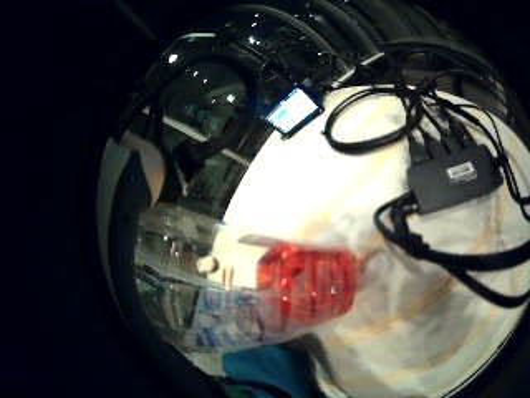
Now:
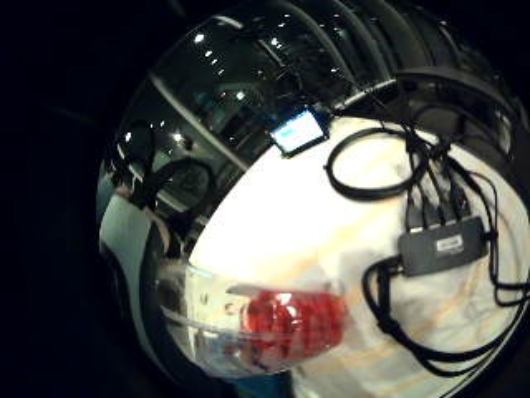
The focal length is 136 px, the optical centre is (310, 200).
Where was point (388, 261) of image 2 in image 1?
[400, 199]
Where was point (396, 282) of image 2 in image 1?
[413, 223]
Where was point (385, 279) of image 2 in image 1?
[402, 218]
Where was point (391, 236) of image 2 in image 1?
[399, 178]
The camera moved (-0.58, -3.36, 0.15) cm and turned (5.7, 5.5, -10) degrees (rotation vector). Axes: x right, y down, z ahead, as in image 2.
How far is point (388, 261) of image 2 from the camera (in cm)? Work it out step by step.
Same point in image 1: (400, 199)
Lens distortion: too large to triangulate
Depth by eye ≈ 10.2 cm
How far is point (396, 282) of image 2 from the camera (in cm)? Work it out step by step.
Same point in image 1: (413, 223)
Lens distortion: too large to triangulate
Depth by eye ≈ 9.8 cm
